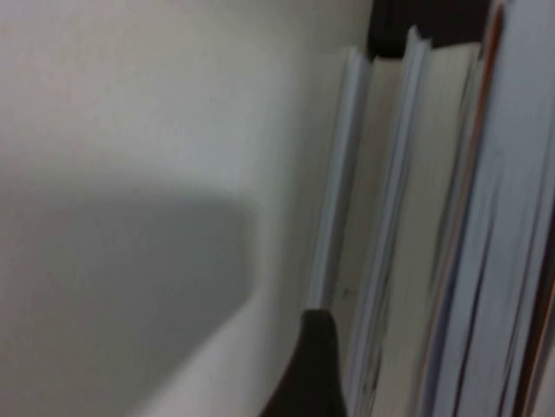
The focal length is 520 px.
Question: Checking: how far is pixel 451,66 from my camera right now? Answer in cm.
Answer: about 18.7cm

Question: What is the distance between the camera and pixel 355,148? Answer in cm.
Answer: about 19.8cm

Question: Does pixel 410,23 lie farther from the camera than pixel 292,145?
Answer: yes

Question: Judging by depth only, is pixel 273,27 nearer to the viewer than pixel 341,115?
Answer: yes

Question: Give the depth of pixel 329,109 relative to the camera. Answer in cm.
Answer: about 18.4cm

Question: What's the distance between pixel 341,115 and pixel 410,23? Answer in cm.
Answer: about 4.9cm

